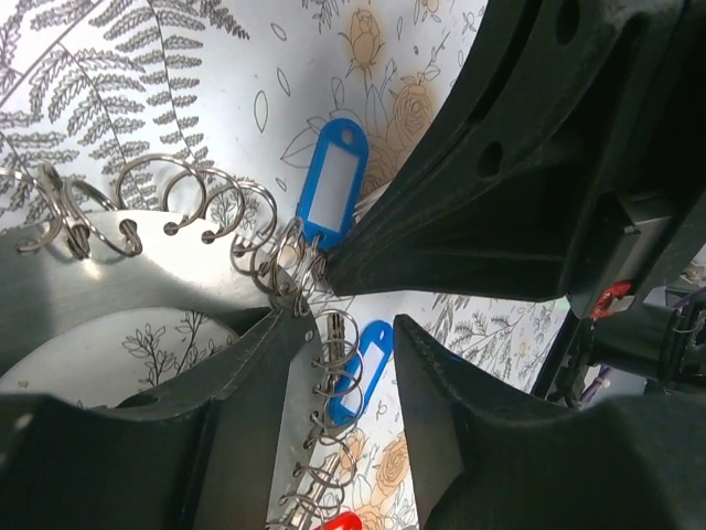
Prompt: Please report the distance between the lens and the spot at (402, 361).
Response: About 12.0 centimetres.

Prompt: am i right that the spot at (546, 198) is further from camera than the spot at (386, 385)
Yes or no?
Response: No.

Prompt: How far back from the lens is the spot at (444, 442)?
Response: About 7.2 centimetres.

Prompt: Guess how far the spot at (174, 218) is from the lens.
Response: About 12.5 centimetres.

Prompt: How much distance separates the camera from the spot at (633, 437)?
Response: About 3.1 centimetres.

Prompt: Let me check the distance from the spot at (546, 198) to the spot at (633, 437).
Response: About 10.7 centimetres.

